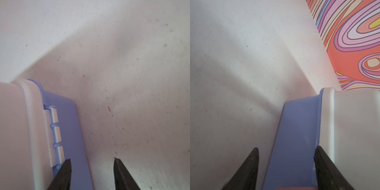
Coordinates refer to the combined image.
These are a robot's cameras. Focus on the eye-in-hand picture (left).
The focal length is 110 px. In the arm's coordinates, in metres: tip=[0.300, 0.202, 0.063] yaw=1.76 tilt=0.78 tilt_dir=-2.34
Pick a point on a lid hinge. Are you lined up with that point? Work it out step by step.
Lid hinge: at (55, 129)
Going straight down, the gripper lands at: (111, 149)
Offset right in the image ≈ -0.033 m
Offset up in the image ≈ 0.027 m
Image right, in the arm's axes = (cos(yaw), sin(yaw)) = (cos(1.76), sin(1.76)) = (-0.188, 0.982)
Image up, in the arm's axes = (-sin(yaw), cos(yaw)) = (-0.982, -0.188)
Move = offset right × image right + offset up × image up = -0.033 × (-0.188, 0.982) + 0.027 × (-0.982, -0.188) = (-0.020, -0.037) m
Target = tip + move = (0.300, 0.202) + (-0.020, -0.037) = (0.280, 0.165) m
Distance to move = √((-0.020)² + (-0.037)²) = 0.042 m
Lined up (within 0.02 m)? 0.042 ≥ 0.02, so no
